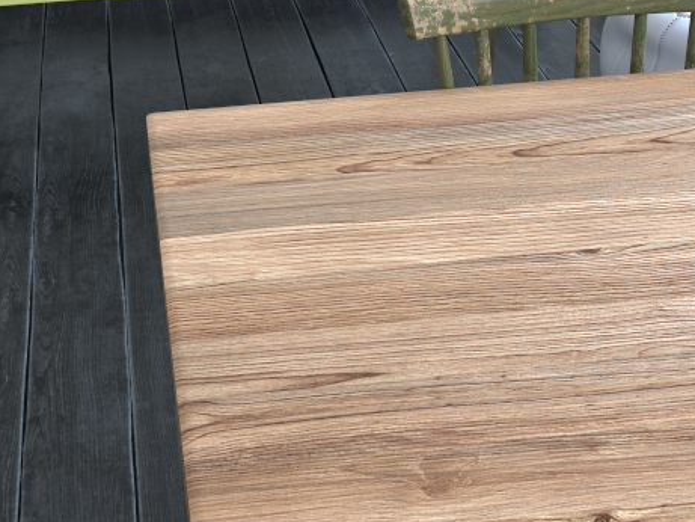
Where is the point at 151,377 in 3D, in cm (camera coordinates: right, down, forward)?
(-33, 20, 223)

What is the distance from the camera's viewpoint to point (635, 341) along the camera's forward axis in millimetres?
1117

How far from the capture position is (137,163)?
287 centimetres

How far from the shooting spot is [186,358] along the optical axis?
1089mm

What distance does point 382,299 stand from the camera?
1.16 metres

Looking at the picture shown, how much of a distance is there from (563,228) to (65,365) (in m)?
1.22

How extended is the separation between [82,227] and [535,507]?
5.99 feet

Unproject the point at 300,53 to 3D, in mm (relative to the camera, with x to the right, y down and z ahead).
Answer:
(-119, -530, 3369)

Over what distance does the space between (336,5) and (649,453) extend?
279cm

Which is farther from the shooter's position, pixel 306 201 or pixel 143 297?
pixel 143 297

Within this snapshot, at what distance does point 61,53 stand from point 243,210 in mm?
2239

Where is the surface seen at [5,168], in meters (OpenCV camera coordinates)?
(-0.75, -0.20, 2.84)

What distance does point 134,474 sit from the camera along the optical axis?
81.1 inches

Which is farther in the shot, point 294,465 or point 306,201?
point 306,201

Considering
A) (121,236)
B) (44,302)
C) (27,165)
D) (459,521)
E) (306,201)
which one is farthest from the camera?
(27,165)

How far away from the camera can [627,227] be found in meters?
1.27

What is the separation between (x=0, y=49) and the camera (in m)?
3.40

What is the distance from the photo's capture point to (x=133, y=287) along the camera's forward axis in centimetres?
246

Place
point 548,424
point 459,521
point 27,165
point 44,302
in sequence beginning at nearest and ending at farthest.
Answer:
point 459,521 → point 548,424 → point 44,302 → point 27,165

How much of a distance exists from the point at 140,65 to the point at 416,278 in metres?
2.26

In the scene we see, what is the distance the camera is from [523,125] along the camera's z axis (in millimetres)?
1436

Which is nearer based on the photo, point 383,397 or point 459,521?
point 459,521

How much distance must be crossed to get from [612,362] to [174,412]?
3.88ft
